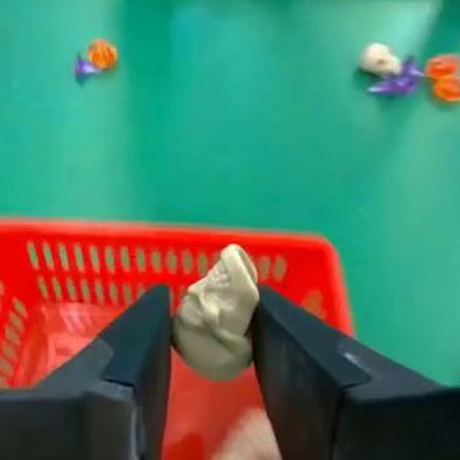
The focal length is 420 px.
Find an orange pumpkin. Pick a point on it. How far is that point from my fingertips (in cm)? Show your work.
Where the fingertips would meet: at (211, 306), depth ≈ 11.0 cm
Orange pumpkin: at (445, 64), depth ≈ 35.3 cm
Ahead = object depth - fingertip depth = 35.3 - 11.0 = 24.3 cm
Right of the fingertips ≈ 22.5 cm
Down from the fingertips ≈ -16.5 cm
Total distance = √(ahead² + right² + down²) = √(24.3² + 22.5² + (-16.5)²) = 37.0 cm
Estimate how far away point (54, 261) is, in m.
0.187
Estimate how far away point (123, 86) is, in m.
0.325
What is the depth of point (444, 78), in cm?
34.5
